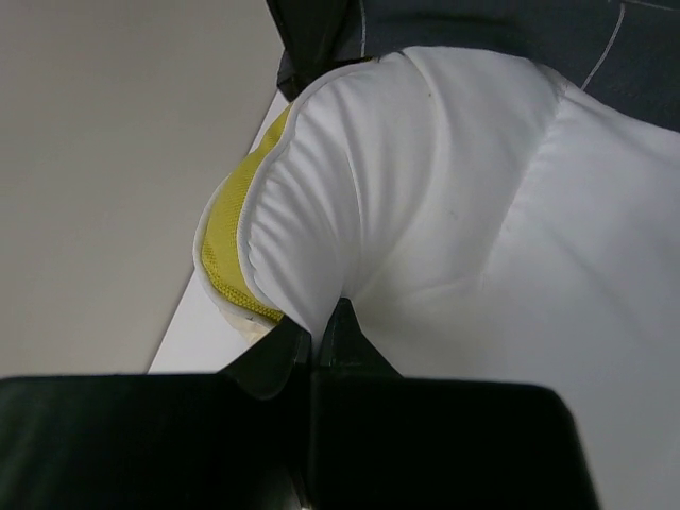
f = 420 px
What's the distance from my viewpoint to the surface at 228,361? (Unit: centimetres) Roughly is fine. 50 centimetres
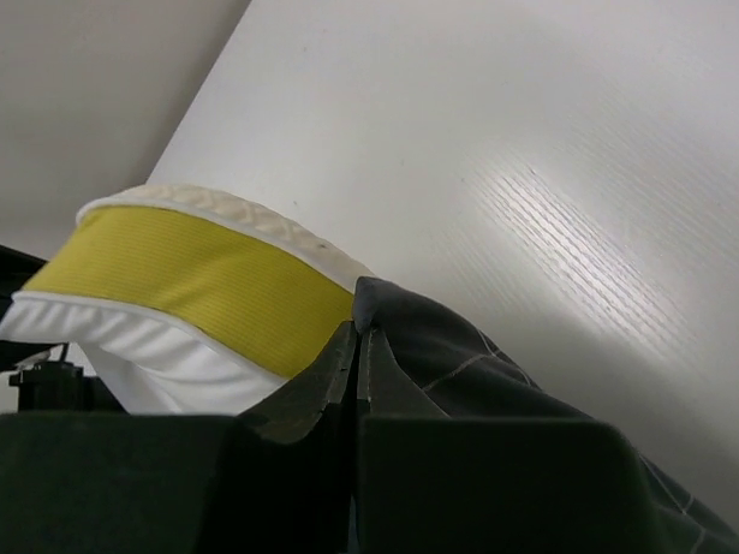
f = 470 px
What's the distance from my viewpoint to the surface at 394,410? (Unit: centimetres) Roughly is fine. 8 centimetres
